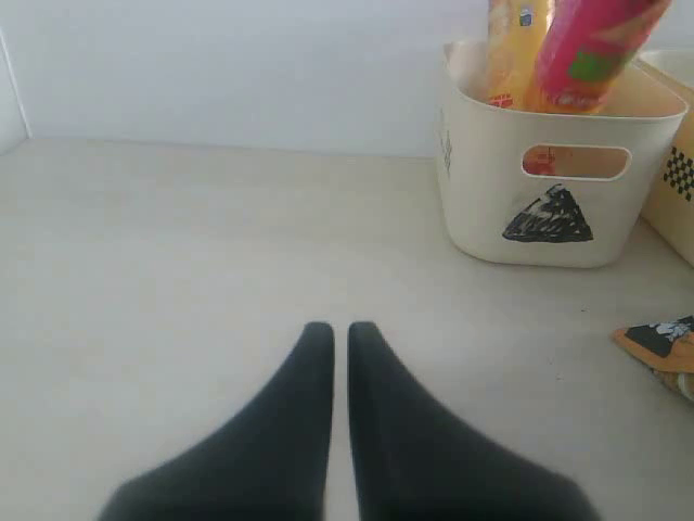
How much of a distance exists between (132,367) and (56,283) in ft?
0.402

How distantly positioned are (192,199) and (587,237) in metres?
0.371

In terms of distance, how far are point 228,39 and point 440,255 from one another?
0.337 metres

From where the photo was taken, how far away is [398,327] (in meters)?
0.394

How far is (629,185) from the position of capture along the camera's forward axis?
388mm

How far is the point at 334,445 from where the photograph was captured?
0.306 metres

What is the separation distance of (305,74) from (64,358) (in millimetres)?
390

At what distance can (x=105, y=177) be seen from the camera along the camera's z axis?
58.5cm

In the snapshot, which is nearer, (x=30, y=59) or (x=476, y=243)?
(x=476, y=243)

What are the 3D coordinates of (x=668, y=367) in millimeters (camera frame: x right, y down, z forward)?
(204, 82, 339)

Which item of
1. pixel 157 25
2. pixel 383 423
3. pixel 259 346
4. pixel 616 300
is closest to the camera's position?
pixel 383 423

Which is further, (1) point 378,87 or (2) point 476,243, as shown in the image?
(1) point 378,87

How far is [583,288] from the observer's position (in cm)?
44.2

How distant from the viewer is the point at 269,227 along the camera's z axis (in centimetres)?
50.8

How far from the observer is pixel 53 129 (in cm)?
67.6

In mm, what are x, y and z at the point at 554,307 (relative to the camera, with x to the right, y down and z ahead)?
(164, 56, 419)

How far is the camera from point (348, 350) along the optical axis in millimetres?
99

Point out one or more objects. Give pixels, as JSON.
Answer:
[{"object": "yellow-orange tube", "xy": [515, 53]}]
